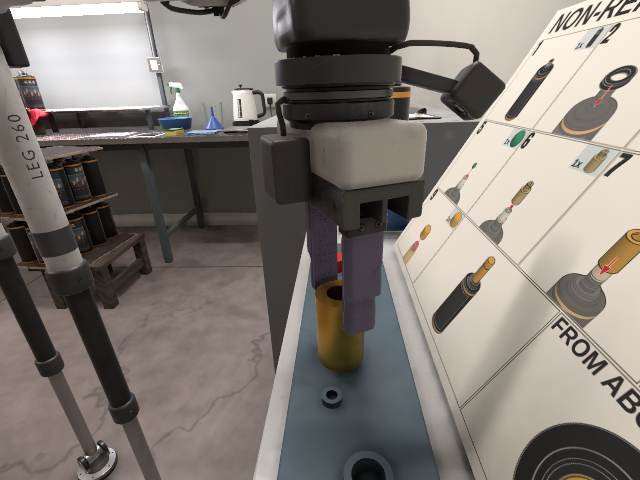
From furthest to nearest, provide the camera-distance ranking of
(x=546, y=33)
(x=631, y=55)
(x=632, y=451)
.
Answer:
1. (x=546, y=33)
2. (x=631, y=55)
3. (x=632, y=451)

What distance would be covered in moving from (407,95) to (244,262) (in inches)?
69.44

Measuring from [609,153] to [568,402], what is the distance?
147mm

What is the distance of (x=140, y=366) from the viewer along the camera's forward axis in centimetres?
131.4

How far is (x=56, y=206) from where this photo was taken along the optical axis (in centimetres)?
50.3

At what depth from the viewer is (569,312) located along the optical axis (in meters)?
0.178

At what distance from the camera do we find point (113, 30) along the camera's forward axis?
217.7 cm

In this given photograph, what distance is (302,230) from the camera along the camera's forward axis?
70.2 centimetres

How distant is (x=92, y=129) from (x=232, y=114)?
93.7cm

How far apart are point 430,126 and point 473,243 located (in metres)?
0.388

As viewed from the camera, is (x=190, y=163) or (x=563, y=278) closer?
(x=563, y=278)

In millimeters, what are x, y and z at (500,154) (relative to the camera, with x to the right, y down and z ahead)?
(167, -79, 314)

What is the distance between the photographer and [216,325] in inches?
60.27

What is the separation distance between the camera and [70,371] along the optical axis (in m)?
1.302

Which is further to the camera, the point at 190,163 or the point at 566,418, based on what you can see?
the point at 190,163

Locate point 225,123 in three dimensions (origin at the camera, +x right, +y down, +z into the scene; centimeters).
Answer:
(-66.4, -81.8, 237.9)

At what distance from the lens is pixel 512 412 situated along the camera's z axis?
18.1 centimetres

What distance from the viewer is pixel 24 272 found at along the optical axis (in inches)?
80.99

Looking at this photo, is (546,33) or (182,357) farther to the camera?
(182,357)

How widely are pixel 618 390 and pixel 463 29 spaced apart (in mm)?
845

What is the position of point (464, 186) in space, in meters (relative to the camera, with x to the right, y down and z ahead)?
(0.149, -0.055, 0.349)

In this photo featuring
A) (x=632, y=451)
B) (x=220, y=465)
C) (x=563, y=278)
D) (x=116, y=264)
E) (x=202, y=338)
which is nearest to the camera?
(x=632, y=451)

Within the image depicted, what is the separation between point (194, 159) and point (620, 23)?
2.557 meters
